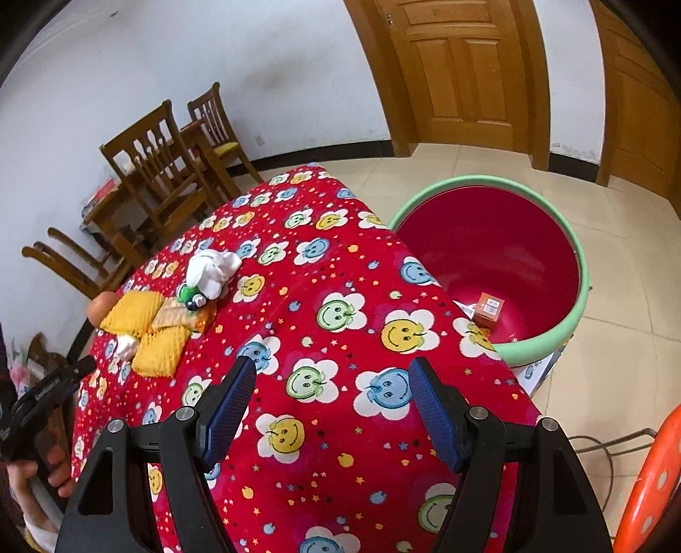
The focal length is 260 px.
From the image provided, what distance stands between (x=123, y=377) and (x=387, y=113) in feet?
5.426

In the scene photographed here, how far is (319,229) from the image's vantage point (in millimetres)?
277

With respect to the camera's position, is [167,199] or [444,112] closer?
[167,199]

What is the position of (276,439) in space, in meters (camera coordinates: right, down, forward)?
(-0.038, 0.097, 0.150)

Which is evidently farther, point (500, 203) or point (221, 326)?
point (500, 203)

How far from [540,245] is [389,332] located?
0.262 m

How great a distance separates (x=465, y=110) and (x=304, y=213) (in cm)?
157.7

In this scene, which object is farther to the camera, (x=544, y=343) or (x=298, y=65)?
(x=298, y=65)

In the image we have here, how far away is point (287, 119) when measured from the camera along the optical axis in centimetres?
161.0

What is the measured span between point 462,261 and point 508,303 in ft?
0.378

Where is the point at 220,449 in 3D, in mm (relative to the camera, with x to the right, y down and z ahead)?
(-36, 51, 67)

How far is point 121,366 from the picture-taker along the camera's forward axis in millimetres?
261

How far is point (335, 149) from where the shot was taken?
1.676m

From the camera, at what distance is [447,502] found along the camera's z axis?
9.5cm

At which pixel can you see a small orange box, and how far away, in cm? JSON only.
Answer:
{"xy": [490, 309], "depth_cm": 38.3}

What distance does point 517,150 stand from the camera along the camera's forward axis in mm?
1175

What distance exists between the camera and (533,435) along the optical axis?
0.193 ft

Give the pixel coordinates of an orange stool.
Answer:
(651, 481)

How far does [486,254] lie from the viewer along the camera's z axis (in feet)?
1.175
